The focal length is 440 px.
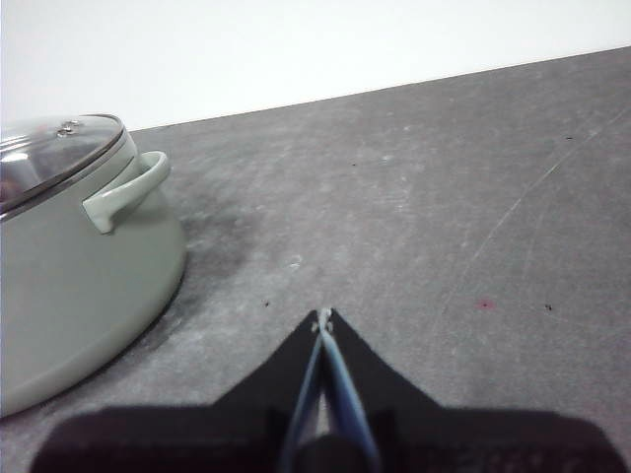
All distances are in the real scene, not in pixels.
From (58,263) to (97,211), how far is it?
0.038 m

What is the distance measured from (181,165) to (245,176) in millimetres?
144

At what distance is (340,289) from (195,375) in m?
0.119

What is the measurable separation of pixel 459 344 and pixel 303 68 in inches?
24.22

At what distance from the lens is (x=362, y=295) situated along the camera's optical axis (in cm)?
32.8

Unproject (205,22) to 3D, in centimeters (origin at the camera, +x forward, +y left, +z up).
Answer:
(74.9, 19.7, 35.7)

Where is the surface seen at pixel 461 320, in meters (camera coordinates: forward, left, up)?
(0.285, -0.089, -0.055)

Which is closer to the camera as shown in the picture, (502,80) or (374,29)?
(502,80)

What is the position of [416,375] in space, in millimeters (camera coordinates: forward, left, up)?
(258, -54, -82)

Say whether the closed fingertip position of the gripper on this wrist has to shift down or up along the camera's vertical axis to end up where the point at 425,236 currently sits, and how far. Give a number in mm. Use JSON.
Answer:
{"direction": "up", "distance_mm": 25}

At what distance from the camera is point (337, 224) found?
0.421 m

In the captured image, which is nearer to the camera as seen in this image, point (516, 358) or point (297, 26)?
point (516, 358)

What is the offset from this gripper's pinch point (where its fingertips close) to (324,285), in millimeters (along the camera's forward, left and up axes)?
(215, -1, -14)

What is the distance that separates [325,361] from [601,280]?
0.249m

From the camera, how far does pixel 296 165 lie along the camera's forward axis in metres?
0.566

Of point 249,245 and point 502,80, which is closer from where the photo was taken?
point 249,245

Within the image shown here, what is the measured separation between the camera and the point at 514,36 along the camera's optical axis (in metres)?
0.666

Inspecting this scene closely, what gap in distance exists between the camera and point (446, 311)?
0.295m

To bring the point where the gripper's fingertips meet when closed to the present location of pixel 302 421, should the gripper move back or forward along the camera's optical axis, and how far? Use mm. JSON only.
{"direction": "back", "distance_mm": 45}

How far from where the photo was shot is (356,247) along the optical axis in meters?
0.380

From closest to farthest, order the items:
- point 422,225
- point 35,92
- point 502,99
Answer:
point 422,225, point 502,99, point 35,92

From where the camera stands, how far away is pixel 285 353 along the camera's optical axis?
0.099 meters

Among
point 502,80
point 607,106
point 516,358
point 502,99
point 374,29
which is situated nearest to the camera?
point 516,358

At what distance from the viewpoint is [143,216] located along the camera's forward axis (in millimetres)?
319

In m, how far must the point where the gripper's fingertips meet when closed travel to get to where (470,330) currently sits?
0.173

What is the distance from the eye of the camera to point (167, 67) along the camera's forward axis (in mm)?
811

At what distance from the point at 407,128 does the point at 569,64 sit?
26.5 cm
